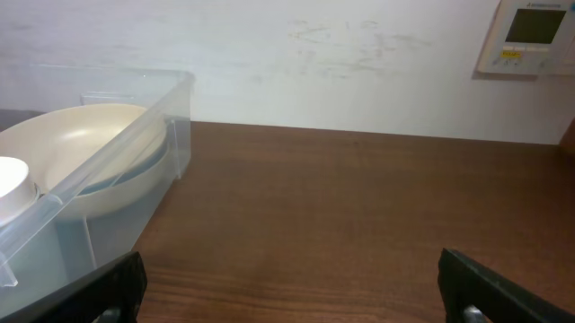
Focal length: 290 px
Does the container located at (x=78, y=228) lie closer than 3 inches to the tips of the claw? -> No
